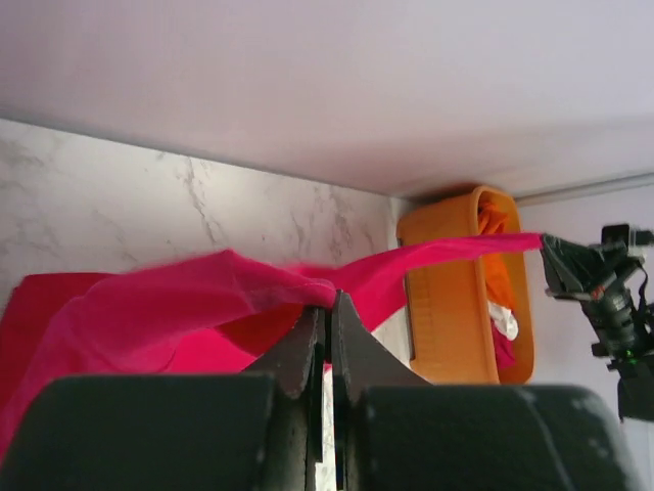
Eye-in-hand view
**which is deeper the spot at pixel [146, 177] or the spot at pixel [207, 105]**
the spot at pixel [146, 177]

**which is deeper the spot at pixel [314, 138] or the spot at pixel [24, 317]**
the spot at pixel [314, 138]

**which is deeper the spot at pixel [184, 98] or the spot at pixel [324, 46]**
the spot at pixel [184, 98]

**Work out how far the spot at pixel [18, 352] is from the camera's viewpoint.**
approx. 30.2 cm

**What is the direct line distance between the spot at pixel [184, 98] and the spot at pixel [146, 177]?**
approx. 11.7 cm

